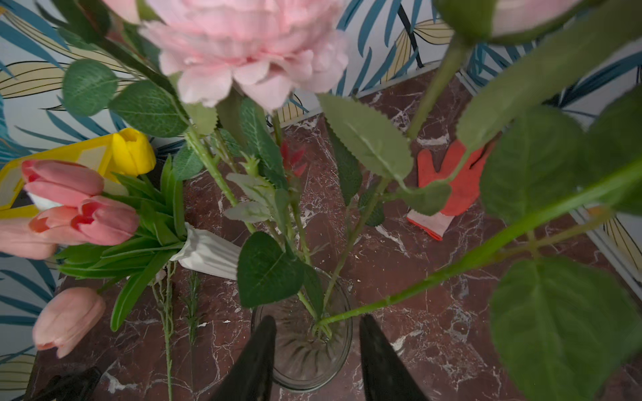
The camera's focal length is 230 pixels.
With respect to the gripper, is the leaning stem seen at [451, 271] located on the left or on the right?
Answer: Right, that's it.
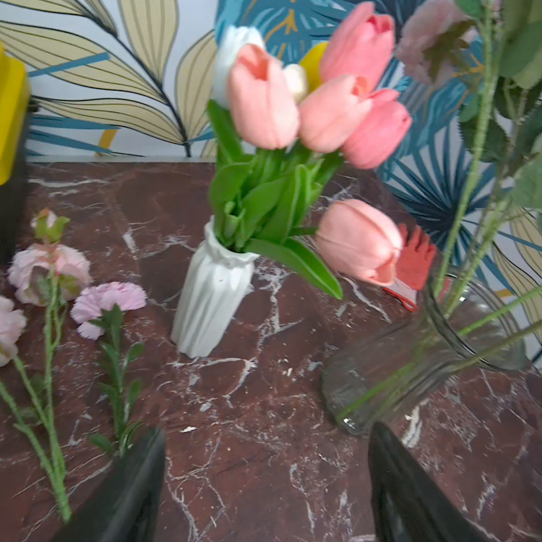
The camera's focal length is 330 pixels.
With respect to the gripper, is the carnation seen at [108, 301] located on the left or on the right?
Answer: Left, that's it.
